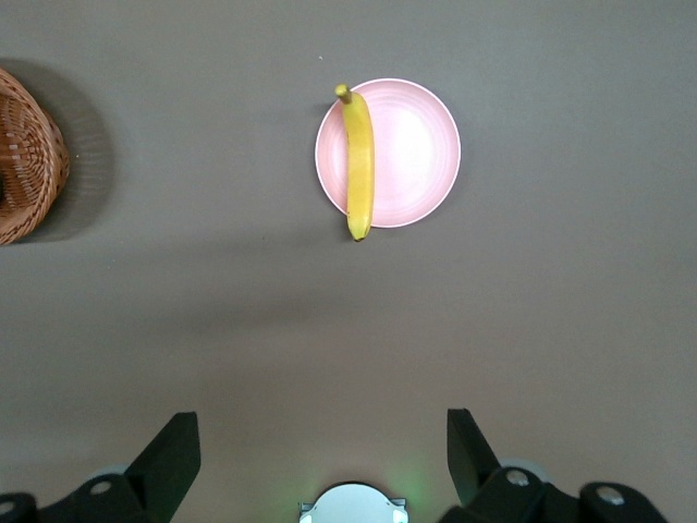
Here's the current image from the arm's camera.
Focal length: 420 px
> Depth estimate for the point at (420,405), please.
68.4 centimeters from the camera.
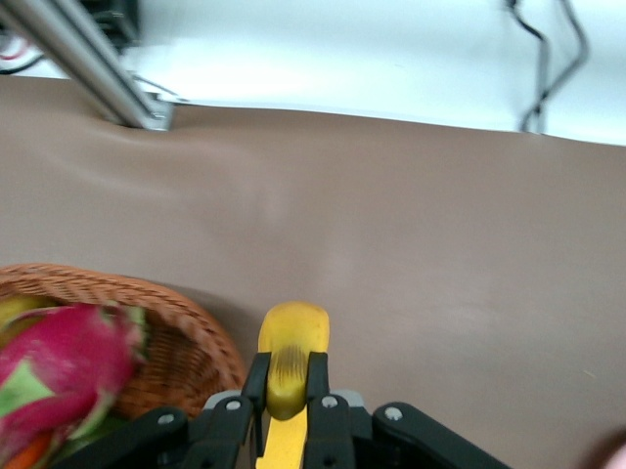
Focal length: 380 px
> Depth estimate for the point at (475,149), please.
45.6 centimeters from the camera.
